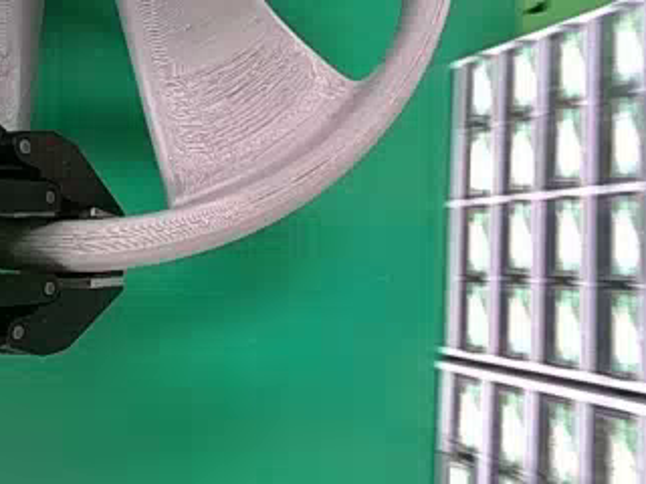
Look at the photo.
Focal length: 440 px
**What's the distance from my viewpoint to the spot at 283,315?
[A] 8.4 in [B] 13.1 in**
B

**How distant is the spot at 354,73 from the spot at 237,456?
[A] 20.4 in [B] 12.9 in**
B

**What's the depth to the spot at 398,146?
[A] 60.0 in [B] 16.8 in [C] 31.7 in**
B

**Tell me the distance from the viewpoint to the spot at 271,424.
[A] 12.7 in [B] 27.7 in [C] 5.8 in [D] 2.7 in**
A

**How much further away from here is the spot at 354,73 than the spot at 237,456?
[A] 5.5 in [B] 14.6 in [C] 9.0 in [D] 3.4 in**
D

